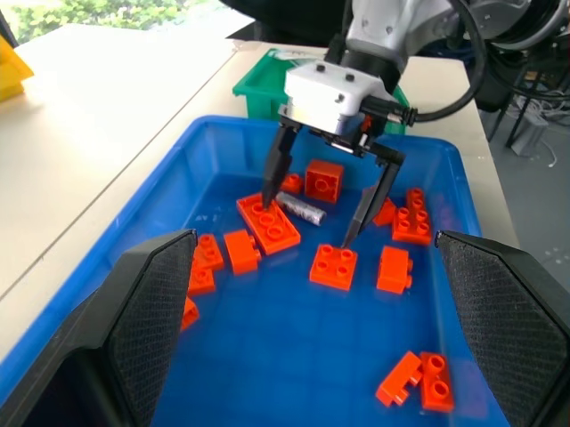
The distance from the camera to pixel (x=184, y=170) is 301 millimetres.
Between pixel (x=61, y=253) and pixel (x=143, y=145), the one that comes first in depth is pixel (x=61, y=253).
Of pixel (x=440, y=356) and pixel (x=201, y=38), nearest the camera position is pixel (x=440, y=356).
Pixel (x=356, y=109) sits 204 millimetres from the camera.
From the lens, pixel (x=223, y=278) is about 263 millimetres away.
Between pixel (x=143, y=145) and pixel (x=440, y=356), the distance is 363 millimetres.
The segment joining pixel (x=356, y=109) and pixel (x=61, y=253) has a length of 261 millimetres.
